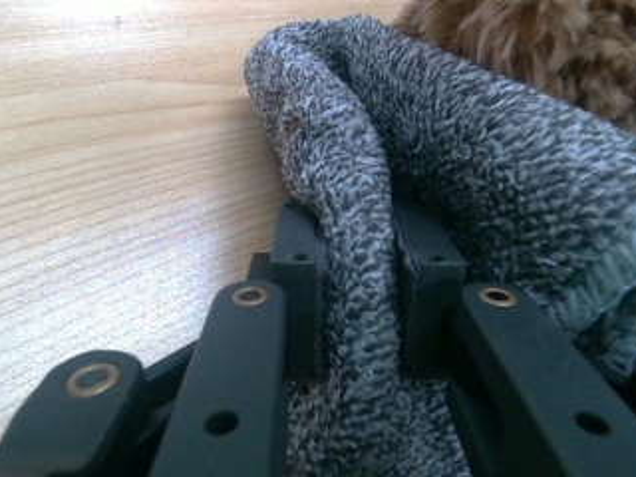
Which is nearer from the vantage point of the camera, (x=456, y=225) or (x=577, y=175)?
(x=577, y=175)

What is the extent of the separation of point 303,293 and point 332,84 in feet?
0.174

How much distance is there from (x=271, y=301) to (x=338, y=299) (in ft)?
0.059

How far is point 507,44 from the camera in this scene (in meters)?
0.118

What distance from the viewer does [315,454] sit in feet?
0.280

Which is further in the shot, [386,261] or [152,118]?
[152,118]

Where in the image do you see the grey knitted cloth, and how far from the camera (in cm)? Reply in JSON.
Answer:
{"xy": [499, 199], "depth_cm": 8.6}

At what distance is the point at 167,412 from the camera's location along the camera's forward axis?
67 mm

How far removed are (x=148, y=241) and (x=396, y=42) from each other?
0.086m

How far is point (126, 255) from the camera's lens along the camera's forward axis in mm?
116

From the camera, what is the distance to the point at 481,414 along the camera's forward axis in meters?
0.068

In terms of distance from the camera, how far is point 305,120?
0.326ft

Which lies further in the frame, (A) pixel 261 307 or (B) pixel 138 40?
(B) pixel 138 40

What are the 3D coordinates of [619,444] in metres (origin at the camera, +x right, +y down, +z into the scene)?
(0.033, 0.023, 0.047)

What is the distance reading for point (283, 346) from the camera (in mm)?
65

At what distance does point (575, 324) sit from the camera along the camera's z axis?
0.077m

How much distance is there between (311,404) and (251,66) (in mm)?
95

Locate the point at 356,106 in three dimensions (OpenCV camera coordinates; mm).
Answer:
(9, -31, 101)
